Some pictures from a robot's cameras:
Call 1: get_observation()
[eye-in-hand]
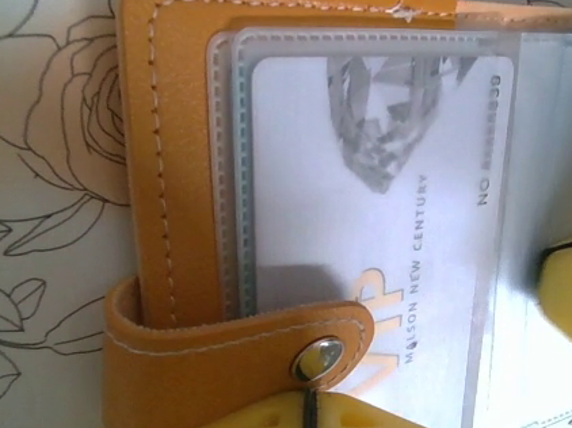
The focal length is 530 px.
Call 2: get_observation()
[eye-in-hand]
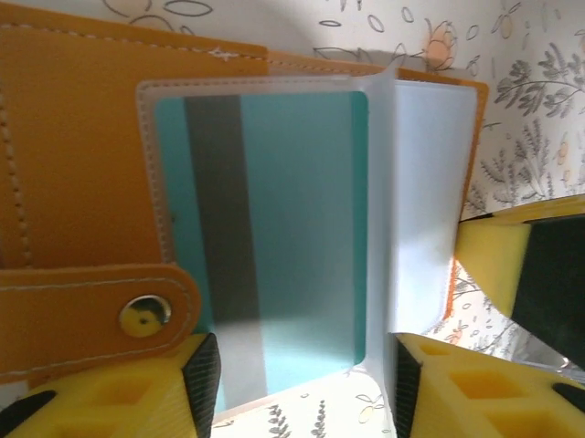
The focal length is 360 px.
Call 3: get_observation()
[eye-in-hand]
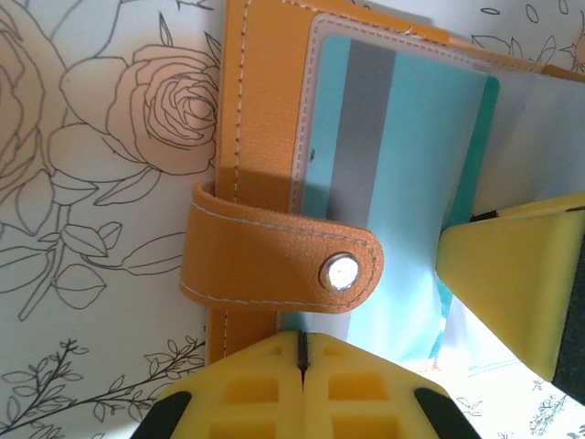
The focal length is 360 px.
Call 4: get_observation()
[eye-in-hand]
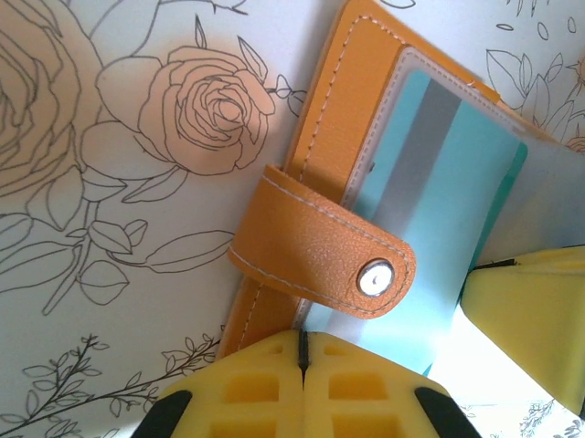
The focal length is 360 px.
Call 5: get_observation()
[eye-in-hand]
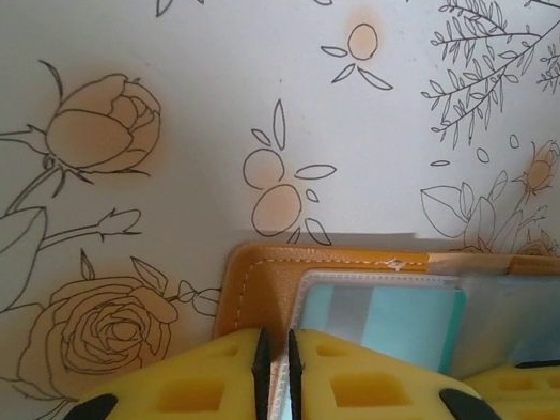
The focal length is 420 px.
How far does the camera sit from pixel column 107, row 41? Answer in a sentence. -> The z-distance from the camera to pixel column 107, row 41 is 66mm.
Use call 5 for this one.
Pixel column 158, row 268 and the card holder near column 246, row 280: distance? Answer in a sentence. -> The distance of pixel column 158, row 268 from the card holder near column 246, row 280 is about 19mm.
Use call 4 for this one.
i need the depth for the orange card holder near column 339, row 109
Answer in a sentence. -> The orange card holder near column 339, row 109 lies at roughly 82mm from the camera.
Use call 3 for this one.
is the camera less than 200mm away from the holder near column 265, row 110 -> Yes.
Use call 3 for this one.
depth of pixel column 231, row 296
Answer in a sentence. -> From the look of it, pixel column 231, row 296 is 73mm from the camera.
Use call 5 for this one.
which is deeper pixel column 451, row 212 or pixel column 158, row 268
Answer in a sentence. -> Of pixel column 451, row 212 and pixel column 158, row 268, the one farther from the camera is pixel column 451, row 212.
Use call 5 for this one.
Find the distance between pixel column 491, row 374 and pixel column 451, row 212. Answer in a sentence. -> Going straight from pixel column 491, row 374 to pixel column 451, row 212 covers 56mm.
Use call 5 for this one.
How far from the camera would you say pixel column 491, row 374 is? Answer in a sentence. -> Seen from the camera, pixel column 491, row 374 lies at a depth of 135mm.
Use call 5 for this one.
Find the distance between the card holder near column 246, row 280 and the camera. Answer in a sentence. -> The photo places the card holder near column 246, row 280 at a depth of 91mm.
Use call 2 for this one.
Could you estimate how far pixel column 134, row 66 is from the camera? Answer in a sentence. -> The distance between the lens and pixel column 134, row 66 is 72mm.
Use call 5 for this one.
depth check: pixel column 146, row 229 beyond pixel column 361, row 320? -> No.
